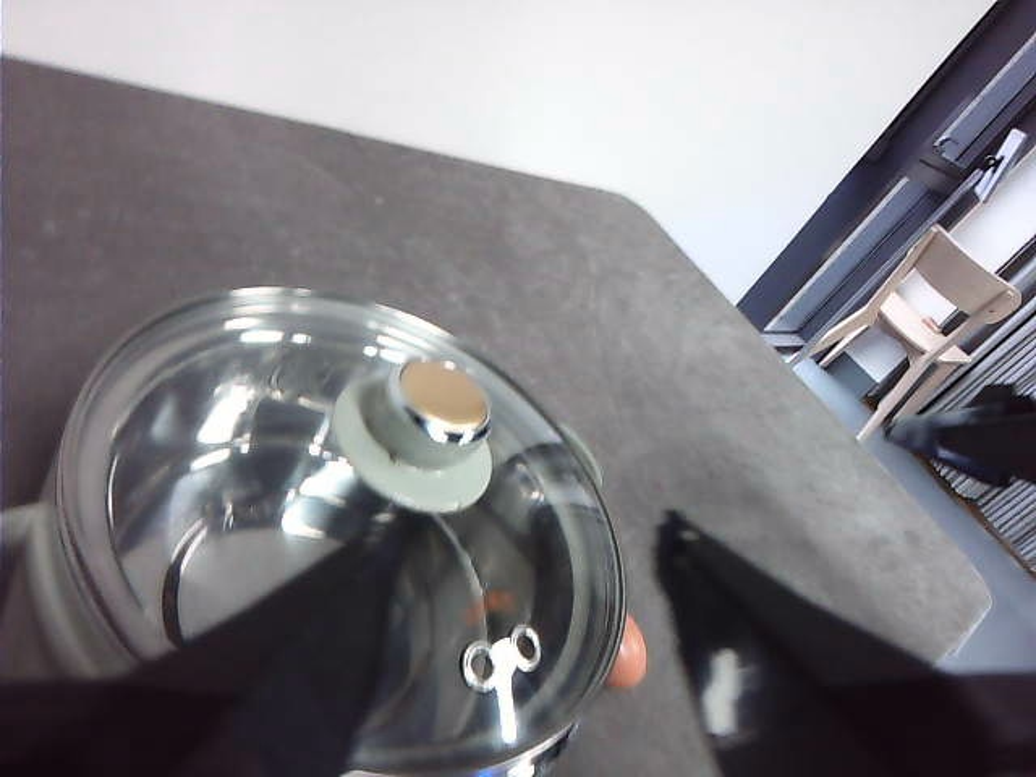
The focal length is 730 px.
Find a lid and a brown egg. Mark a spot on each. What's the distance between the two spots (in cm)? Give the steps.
Lid: pixel (264, 421), depth ≈ 36.7 cm
Brown egg: pixel (632, 662), depth ≈ 45.2 cm
Difference across the image ≈ 24.7 cm
Depth difference = 45.2 - 36.7 = 8.5 cm
Distance = √(difference across the image² + depth difference²) = √(24.7² + 8.5²) = 26.1 cm
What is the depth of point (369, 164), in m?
0.800
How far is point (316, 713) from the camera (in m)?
0.094
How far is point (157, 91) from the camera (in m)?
0.680
